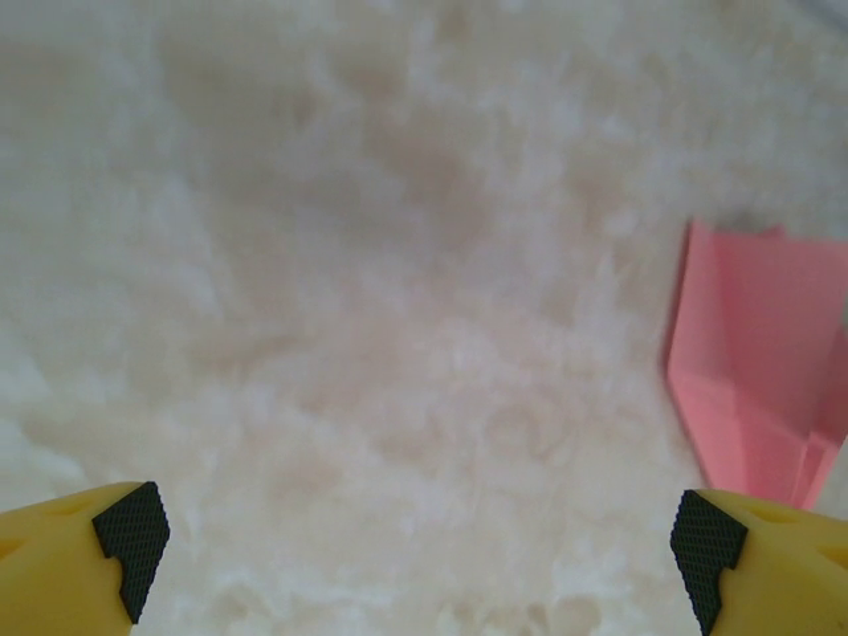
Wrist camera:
How far apart sideways are the gripper tips and the salmon-pink paper sheet at (758, 347), and in what direction?
[A] left: 19 cm
[B] right: 19 cm
[B]
Question for the scene: gripper goes 30 cm ahead in its facing direction — is the salmon-pink paper sheet at (758, 347) still beyond it?
[A] No
[B] Yes
[A]
